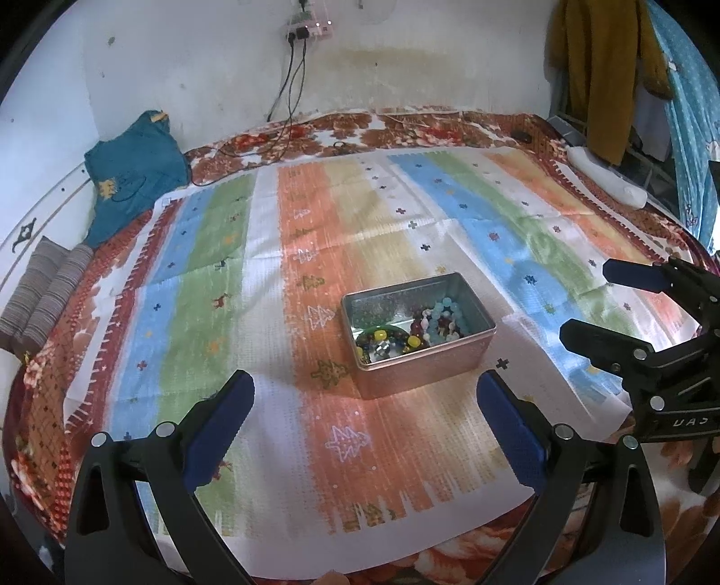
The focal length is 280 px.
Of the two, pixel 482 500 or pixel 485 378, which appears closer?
pixel 485 378

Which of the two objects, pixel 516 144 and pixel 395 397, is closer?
pixel 395 397

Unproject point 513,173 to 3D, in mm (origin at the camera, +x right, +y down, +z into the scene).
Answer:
(432, -357, 664)

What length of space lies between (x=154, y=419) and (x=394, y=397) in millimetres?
277

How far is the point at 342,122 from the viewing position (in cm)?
84.3

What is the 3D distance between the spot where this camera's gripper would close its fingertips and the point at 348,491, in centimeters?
14.4

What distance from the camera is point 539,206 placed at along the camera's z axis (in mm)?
540

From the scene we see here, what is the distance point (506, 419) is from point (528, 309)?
30.4 centimetres

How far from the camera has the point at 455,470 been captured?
0.197 meters

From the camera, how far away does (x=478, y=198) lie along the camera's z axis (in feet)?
1.780

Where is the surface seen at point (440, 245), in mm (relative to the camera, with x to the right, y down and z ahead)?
(120, -81, 426)

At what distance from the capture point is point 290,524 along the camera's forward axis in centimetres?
16.7

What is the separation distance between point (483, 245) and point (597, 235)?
35.4 cm

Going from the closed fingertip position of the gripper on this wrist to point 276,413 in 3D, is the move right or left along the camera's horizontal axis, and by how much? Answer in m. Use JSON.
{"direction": "left", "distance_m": 0.087}

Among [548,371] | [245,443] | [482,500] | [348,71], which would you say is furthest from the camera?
[348,71]

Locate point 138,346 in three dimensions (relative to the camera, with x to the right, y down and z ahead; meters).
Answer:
(-0.333, 0.073, 0.301)

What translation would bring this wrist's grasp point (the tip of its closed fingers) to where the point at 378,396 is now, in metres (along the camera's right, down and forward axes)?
(0.014, 0.064, 0.131)

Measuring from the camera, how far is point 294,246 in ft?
1.442

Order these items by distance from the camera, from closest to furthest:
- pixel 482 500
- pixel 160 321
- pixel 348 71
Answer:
pixel 482 500
pixel 160 321
pixel 348 71

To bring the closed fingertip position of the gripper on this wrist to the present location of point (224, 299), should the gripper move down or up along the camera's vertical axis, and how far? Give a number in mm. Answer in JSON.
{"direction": "up", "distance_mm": 30}

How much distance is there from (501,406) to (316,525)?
0.631 ft

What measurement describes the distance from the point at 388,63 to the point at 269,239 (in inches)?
34.23

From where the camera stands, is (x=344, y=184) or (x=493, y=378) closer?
(x=493, y=378)

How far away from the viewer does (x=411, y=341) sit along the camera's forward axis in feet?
0.974

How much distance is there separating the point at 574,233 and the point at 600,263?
10.1 cm

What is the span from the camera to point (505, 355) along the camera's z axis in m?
0.283

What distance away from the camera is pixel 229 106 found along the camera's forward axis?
0.757 m
